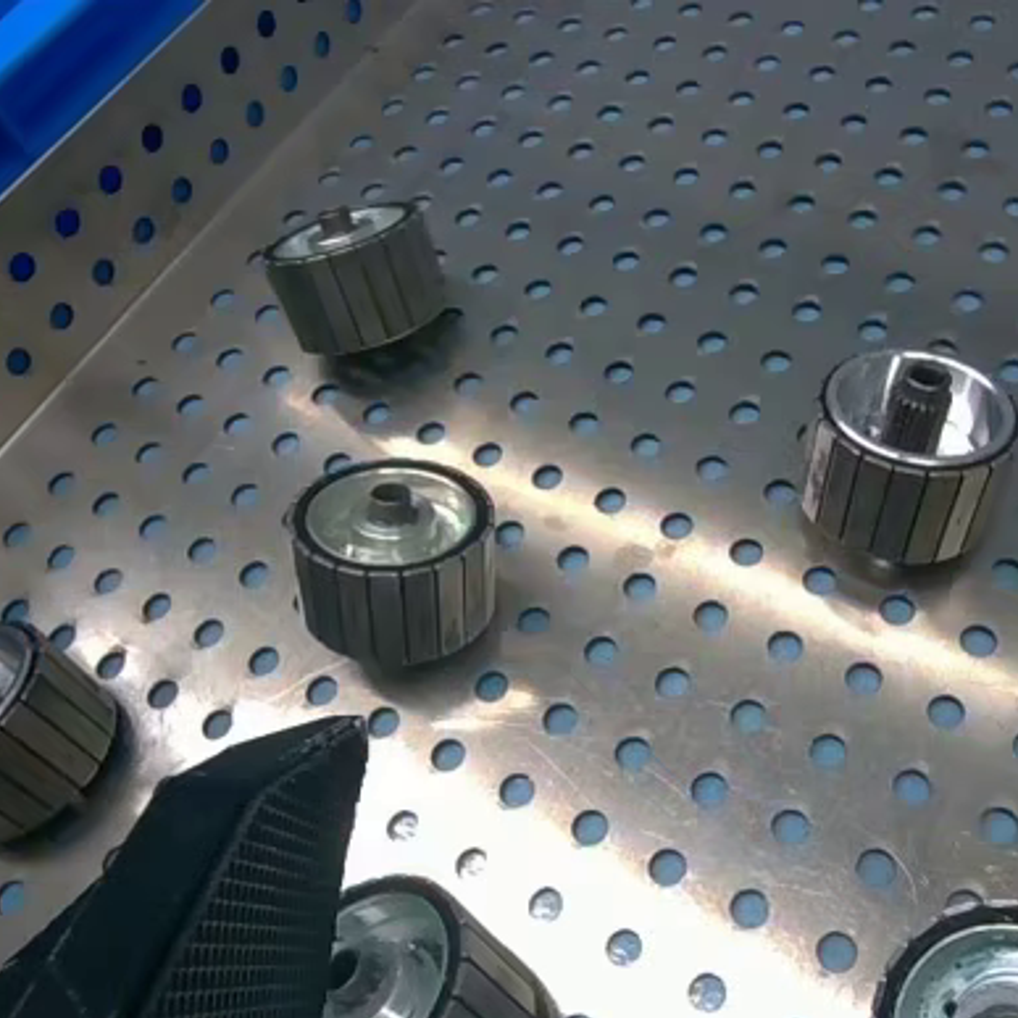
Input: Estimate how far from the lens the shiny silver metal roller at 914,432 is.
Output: 19.2 cm, roughly.
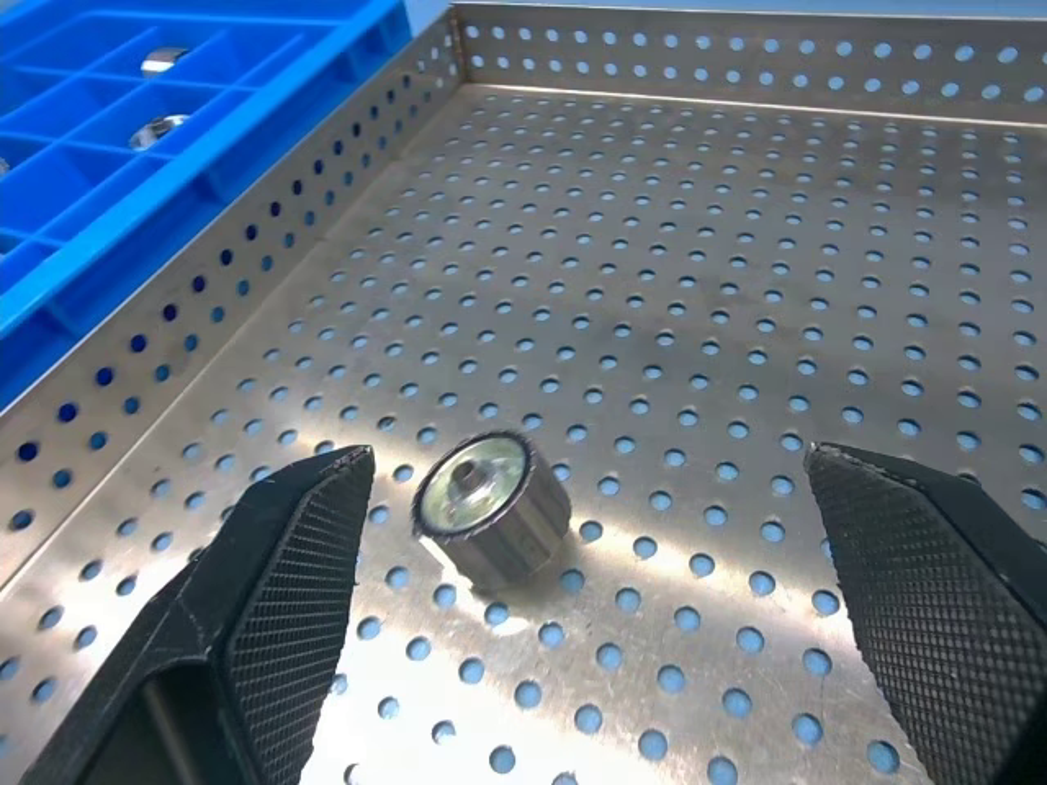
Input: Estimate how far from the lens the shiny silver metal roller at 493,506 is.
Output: 15.8 cm, roughly.
